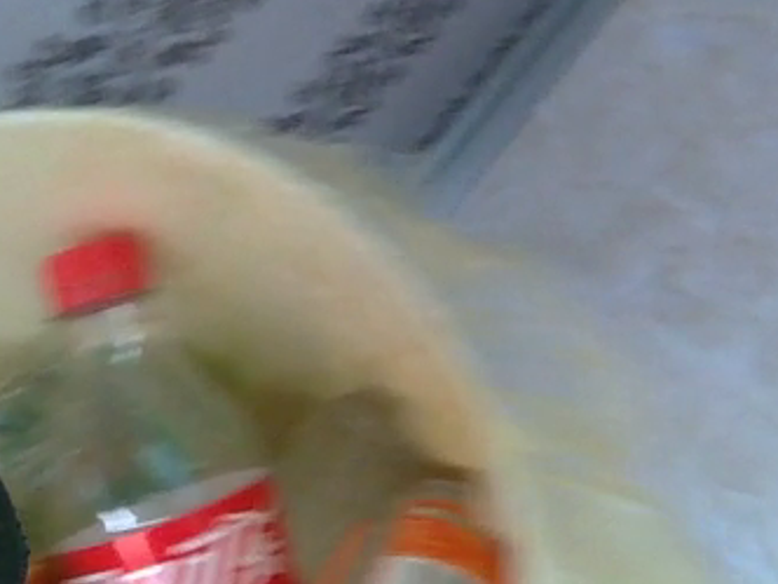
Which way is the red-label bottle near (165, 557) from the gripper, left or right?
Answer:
left
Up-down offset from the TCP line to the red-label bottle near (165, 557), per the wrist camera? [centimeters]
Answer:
Offset is 12.1 cm down.
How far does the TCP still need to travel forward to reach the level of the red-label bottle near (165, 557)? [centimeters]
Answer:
The red-label bottle near (165, 557): 10.4 cm.
